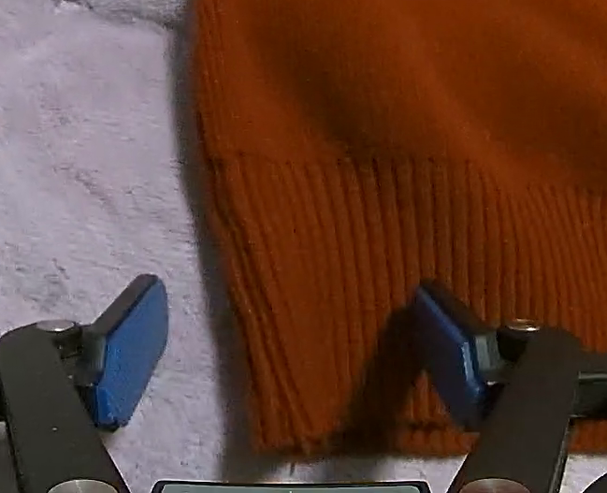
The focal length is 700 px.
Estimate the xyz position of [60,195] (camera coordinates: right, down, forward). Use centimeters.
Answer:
(-5.9, -1.1, 16.4)

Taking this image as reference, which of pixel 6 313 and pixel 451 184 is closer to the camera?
pixel 6 313

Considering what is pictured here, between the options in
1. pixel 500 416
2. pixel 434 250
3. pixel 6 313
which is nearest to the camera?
pixel 500 416

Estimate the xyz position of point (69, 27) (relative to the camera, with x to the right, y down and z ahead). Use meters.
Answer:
(-0.065, -0.059, 0.178)

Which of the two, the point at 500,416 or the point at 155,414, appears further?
the point at 155,414

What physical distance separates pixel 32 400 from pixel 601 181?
17.2 cm

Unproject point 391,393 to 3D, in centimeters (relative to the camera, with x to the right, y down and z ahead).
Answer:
(2.1, 3.6, 16.7)

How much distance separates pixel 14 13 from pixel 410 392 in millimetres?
145

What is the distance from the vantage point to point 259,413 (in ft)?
0.509

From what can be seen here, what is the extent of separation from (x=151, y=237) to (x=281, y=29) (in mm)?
63

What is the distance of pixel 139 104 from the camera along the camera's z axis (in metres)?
0.177

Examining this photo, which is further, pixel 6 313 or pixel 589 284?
pixel 589 284

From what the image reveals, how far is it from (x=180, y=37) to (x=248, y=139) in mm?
44

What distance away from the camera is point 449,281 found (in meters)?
0.174

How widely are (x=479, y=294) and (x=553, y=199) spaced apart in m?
0.039

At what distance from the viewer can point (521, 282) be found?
0.180 metres

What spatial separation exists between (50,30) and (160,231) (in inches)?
2.57

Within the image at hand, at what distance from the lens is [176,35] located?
0.186 metres

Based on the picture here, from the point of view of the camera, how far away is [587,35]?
207 millimetres

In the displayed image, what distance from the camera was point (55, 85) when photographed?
0.172 metres

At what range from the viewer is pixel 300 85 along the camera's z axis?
0.173 m

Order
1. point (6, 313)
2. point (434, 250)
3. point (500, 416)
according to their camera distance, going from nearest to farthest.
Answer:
point (500, 416) → point (6, 313) → point (434, 250)

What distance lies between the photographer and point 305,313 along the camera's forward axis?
0.529 feet
